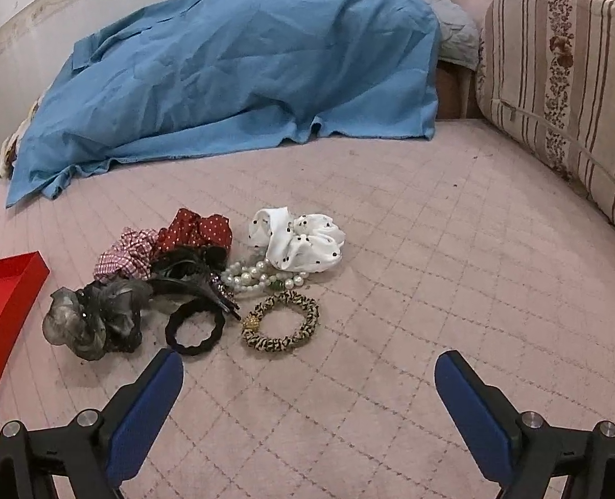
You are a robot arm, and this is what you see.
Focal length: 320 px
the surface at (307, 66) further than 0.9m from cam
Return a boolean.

False

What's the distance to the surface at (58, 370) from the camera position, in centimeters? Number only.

20.4

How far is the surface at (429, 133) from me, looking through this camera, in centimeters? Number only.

50.3

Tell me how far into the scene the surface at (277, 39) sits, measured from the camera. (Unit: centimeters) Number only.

46.3

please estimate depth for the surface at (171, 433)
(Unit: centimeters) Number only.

17.2

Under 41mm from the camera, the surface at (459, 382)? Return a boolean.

False

